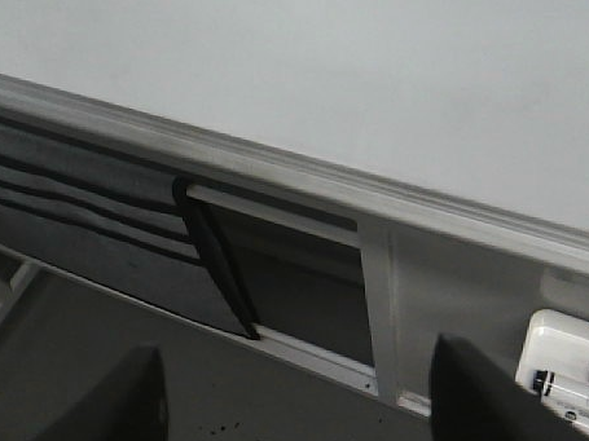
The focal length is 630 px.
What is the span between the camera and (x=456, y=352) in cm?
10.5

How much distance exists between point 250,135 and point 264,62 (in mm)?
37

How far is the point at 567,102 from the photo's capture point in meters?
0.240

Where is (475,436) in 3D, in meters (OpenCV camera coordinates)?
(0.026, 0.031, 0.093)

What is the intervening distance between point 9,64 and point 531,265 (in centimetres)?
29.9

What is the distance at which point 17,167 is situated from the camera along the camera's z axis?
54.6cm

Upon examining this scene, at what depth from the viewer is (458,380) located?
0.324ft

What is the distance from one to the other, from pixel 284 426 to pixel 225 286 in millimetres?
577

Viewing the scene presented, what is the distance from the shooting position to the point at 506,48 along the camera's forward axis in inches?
9.48

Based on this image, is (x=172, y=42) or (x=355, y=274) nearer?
(x=172, y=42)

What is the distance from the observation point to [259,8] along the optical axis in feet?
0.919

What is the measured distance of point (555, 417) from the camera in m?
0.086

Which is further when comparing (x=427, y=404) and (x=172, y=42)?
(x=427, y=404)

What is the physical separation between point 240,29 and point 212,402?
0.925 meters

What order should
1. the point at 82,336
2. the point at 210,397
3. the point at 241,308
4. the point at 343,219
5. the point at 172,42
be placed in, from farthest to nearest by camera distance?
1. the point at 82,336
2. the point at 210,397
3. the point at 241,308
4. the point at 343,219
5. the point at 172,42

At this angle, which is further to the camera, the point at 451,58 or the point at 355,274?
the point at 355,274

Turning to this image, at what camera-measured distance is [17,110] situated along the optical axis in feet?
1.239

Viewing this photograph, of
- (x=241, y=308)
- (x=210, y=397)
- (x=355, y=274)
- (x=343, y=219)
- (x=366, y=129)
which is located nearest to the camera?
(x=366, y=129)

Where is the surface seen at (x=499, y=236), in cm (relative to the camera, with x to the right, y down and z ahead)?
(8.7, 0.7, 27.0)

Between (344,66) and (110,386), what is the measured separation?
0.678 feet

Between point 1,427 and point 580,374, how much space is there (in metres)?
1.100

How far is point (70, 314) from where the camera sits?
1.274m

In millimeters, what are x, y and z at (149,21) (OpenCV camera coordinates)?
(-70, -97, 309)
